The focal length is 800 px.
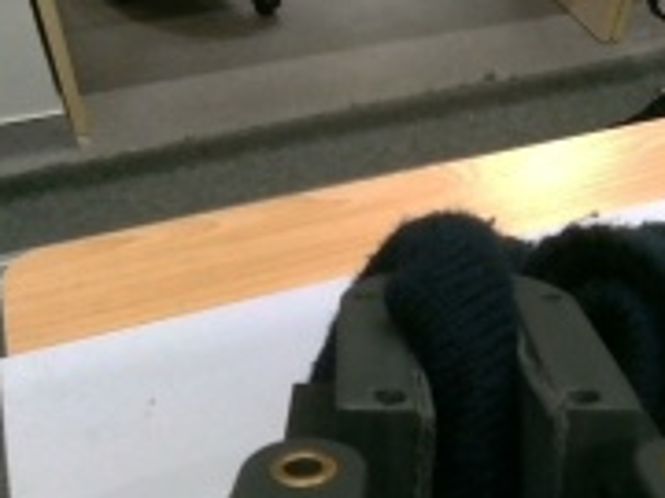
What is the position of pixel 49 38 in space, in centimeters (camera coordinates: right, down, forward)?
(-47.1, -35.1, 138.1)

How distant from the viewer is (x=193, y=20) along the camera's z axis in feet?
6.022

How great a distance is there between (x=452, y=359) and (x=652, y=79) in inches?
71.42

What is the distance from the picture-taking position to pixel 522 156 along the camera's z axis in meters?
0.564

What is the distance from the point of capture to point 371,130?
5.163ft

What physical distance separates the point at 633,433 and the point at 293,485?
0.034 metres

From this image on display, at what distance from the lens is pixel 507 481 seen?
0.283 ft

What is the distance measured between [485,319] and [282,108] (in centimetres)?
155.3

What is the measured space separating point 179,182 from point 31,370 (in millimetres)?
1076

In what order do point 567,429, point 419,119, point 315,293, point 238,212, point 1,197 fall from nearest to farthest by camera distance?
point 567,429
point 315,293
point 238,212
point 1,197
point 419,119

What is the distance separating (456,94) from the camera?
1.665 metres

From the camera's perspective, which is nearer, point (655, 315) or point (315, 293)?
point (655, 315)

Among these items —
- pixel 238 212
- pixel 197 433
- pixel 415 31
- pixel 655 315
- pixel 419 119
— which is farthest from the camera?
pixel 415 31

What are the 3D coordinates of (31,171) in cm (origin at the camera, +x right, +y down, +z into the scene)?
(-53.6, -13.7, 146.4)

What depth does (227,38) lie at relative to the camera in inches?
70.23

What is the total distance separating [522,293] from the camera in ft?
0.352

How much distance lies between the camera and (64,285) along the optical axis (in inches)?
18.55

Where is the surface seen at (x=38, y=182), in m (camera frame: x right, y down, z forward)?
(-0.516, -0.116, 1.443)

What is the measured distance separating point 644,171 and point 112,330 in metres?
0.370

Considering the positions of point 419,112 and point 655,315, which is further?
point 419,112

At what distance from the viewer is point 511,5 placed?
1.922 metres

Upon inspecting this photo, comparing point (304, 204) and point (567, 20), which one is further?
point (567, 20)

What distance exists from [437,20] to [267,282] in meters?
1.523
